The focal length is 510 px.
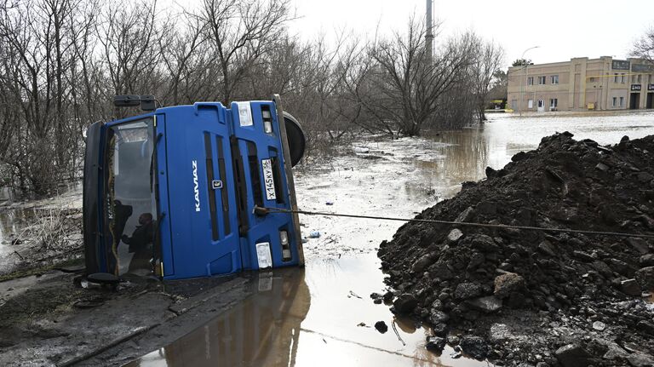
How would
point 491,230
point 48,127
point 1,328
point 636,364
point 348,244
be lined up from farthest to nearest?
point 48,127, point 348,244, point 491,230, point 1,328, point 636,364

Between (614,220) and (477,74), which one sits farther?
(477,74)

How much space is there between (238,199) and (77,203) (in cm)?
626

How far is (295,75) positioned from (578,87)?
212ft

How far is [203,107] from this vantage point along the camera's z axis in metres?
4.90

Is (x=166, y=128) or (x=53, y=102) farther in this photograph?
(x=53, y=102)

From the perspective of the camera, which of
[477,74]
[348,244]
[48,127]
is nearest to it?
[348,244]

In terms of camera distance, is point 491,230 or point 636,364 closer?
point 636,364

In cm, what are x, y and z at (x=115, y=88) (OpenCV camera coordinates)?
(-566, -255, 1366)

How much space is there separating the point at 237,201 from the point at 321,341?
1.65m

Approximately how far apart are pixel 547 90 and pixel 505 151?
6236cm

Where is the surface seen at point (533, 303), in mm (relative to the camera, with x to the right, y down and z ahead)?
(1586, 922, 3924)

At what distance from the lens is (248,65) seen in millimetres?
15344

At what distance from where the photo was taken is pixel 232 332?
3.97 m

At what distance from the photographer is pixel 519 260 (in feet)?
14.0

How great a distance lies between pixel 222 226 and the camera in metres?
4.71

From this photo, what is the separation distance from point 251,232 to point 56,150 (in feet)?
30.3

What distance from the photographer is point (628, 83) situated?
72500 millimetres

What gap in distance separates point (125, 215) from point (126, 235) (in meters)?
0.18

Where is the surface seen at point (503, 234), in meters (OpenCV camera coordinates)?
(1.61, 0.46, 4.64)

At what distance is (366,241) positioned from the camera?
6461mm

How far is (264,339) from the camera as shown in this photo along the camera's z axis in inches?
153

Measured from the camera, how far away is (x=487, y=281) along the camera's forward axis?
4.16 meters
